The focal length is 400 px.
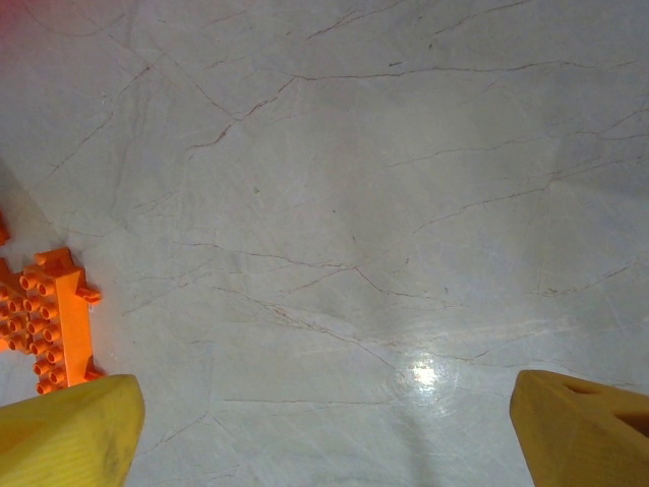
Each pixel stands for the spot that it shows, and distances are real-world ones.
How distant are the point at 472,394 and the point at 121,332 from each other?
8.39 inches

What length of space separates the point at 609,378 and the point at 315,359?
0.12 meters

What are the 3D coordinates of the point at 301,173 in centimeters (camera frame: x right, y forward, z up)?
(-1.0, 18.0, 3.2)

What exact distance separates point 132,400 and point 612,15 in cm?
17.5

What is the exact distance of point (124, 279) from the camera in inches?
9.55

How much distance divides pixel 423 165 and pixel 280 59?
76mm

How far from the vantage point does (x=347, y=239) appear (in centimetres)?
17.9

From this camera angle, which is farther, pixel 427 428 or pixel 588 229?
pixel 427 428

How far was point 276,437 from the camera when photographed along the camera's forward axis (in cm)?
22.6

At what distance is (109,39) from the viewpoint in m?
0.20

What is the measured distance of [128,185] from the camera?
222 mm

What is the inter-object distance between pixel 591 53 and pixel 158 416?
29.7cm

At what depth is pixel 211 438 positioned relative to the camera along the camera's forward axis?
24.8 centimetres

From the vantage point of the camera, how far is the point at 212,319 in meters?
0.22

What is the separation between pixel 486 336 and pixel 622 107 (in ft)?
0.31

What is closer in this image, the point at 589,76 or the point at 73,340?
the point at 589,76

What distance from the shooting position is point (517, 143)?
0.14 meters

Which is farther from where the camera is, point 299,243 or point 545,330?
point 299,243

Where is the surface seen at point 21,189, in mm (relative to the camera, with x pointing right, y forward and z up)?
(-202, 261, 36)

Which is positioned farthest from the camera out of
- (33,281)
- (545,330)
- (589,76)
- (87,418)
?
(33,281)

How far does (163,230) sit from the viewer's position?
220mm

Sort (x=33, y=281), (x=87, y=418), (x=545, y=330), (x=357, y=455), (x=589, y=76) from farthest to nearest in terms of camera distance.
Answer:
(x=33, y=281), (x=357, y=455), (x=545, y=330), (x=589, y=76), (x=87, y=418)

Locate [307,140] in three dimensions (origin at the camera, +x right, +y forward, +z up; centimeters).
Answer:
(-0.7, 17.5, 4.5)
